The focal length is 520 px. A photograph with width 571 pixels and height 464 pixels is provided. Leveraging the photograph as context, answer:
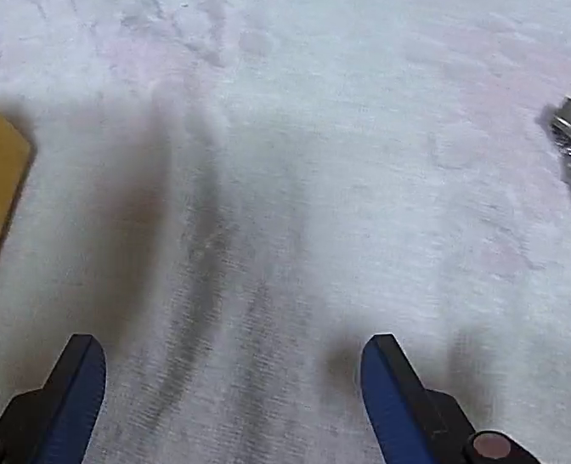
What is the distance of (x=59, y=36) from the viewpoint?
0.853 feet

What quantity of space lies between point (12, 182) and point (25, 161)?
0.044 ft

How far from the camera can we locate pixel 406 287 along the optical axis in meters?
0.164

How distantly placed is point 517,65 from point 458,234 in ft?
0.292

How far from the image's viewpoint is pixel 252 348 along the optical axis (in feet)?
0.533

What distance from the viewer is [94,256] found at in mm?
185

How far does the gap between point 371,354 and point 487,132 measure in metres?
0.112

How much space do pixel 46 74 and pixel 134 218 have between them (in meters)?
0.118

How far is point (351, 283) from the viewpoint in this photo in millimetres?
168

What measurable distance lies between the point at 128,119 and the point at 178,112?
23mm

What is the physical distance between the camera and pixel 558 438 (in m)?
0.131

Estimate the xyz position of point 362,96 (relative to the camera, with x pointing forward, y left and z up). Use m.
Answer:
(0.204, -0.032, 0.054)

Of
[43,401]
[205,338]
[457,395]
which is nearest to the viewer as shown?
[43,401]

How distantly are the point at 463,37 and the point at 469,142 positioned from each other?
62 millimetres

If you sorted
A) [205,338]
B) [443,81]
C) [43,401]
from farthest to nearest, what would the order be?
1. [443,81]
2. [205,338]
3. [43,401]

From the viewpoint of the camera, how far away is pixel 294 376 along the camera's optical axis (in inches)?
6.15

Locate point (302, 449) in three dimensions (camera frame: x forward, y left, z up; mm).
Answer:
(144, -6, -64)

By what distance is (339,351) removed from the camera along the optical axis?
0.158 meters

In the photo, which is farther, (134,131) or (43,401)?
(134,131)

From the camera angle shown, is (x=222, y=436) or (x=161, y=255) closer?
(x=222, y=436)

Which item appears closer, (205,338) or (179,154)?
(205,338)

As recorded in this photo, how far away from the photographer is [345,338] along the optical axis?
0.524ft

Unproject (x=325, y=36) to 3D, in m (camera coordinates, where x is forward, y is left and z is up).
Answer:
(0.228, -0.020, 0.089)
